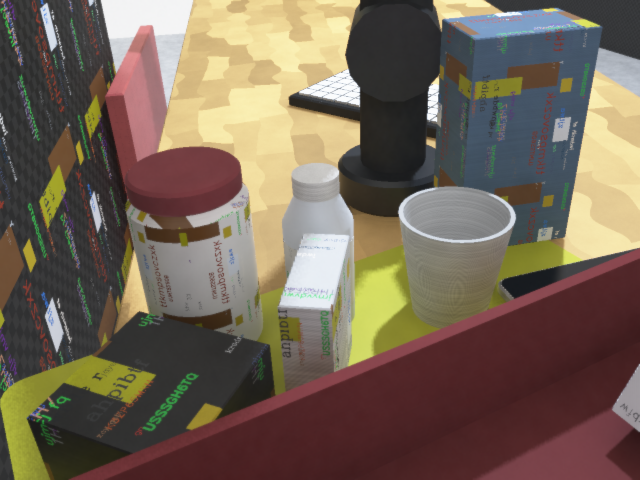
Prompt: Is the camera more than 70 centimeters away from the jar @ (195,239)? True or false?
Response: false

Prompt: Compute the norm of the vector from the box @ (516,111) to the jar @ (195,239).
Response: About 25.2 centimeters.

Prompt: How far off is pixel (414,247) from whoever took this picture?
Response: Its depth is about 41.9 centimeters.

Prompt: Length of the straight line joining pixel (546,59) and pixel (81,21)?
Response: The distance is about 123.5 centimeters.

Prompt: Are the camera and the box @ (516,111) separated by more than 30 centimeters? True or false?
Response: true

